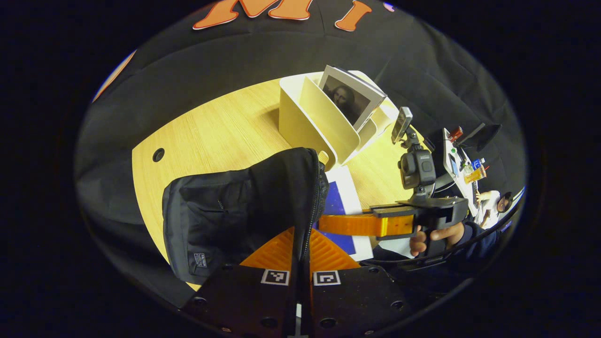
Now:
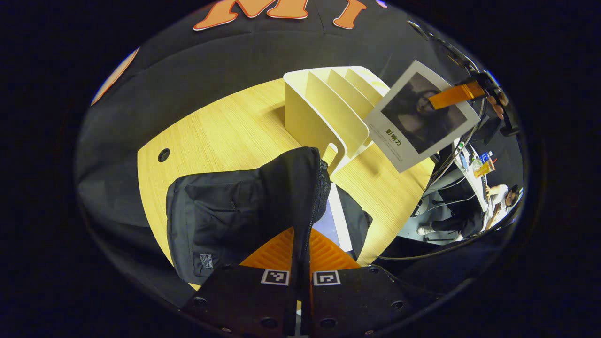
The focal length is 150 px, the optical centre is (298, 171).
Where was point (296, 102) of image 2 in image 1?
[290, 107]
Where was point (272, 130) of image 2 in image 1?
[265, 133]
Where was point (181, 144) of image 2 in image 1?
[175, 144]
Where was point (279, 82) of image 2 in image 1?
[275, 83]
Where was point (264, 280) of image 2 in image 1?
on the gripper
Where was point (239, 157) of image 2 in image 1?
[232, 159]
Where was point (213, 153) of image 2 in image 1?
[208, 154]
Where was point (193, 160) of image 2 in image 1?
[188, 161]
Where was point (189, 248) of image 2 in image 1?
[184, 248]
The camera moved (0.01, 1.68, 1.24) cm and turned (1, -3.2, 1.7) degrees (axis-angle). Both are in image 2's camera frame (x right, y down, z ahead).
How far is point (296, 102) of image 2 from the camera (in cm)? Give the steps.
In image 1: (290, 107)
Lens distortion: too large to triangulate
Depth ≈ 27.7 cm
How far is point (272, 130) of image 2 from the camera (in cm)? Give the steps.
In image 1: (265, 133)
Lens distortion: too large to triangulate
Depth ≈ 40.5 cm
